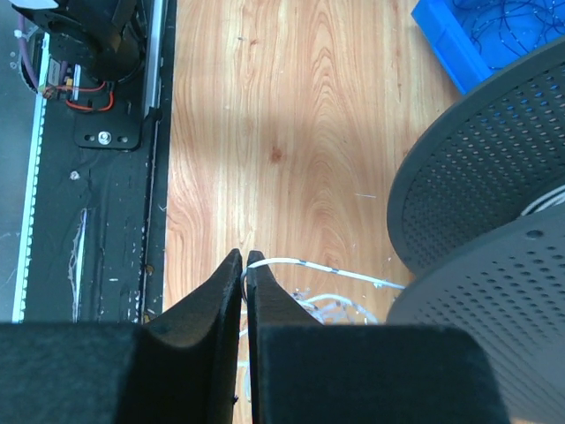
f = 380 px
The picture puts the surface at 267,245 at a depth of 40.1 cm.
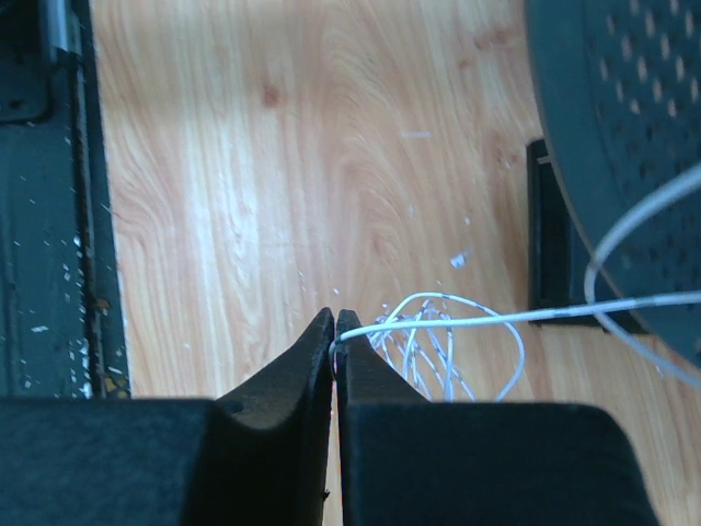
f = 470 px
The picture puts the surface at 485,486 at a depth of 3.0 cm.
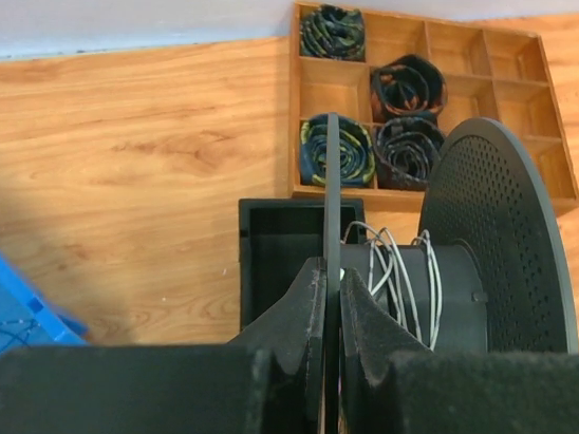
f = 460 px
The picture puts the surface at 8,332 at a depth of 44.0 cm.
